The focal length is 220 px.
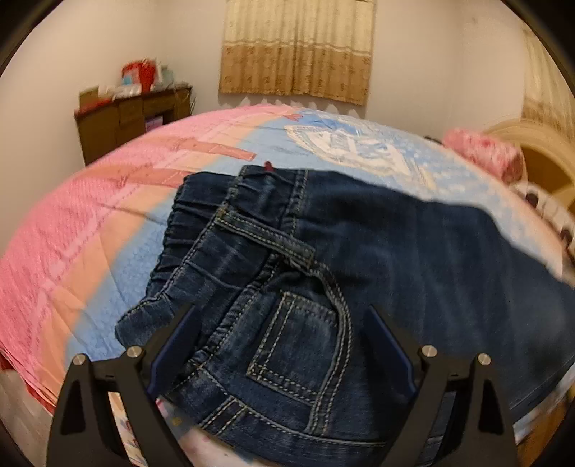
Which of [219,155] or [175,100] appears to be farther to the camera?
[175,100]

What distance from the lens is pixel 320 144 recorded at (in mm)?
418

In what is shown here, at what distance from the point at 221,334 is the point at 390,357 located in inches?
3.21

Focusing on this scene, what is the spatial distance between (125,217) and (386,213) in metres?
0.233

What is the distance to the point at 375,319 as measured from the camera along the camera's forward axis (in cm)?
9.0

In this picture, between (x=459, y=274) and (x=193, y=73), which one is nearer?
(x=459, y=274)

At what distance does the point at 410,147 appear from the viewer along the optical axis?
611 mm

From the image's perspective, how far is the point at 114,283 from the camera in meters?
0.129

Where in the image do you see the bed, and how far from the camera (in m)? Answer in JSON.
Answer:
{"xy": [108, 223], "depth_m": 0.164}

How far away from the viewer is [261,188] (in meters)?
0.141

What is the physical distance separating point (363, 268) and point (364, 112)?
7.405 feet

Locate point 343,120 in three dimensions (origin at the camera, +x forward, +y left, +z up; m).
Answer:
(0.805, -0.266, 0.534)

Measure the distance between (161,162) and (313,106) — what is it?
6.862ft

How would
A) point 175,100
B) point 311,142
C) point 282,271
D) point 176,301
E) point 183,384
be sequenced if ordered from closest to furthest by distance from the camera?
point 183,384
point 176,301
point 282,271
point 311,142
point 175,100

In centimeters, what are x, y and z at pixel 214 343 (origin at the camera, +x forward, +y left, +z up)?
(10.0, 3.4, -5.0)

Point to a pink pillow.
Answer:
(485, 155)

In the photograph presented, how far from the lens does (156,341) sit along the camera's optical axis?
0.071 metres

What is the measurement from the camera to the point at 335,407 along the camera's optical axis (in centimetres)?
8.5

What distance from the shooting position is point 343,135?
20.38 inches

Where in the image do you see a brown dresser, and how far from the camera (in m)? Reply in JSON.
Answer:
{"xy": [122, 122], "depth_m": 1.079}
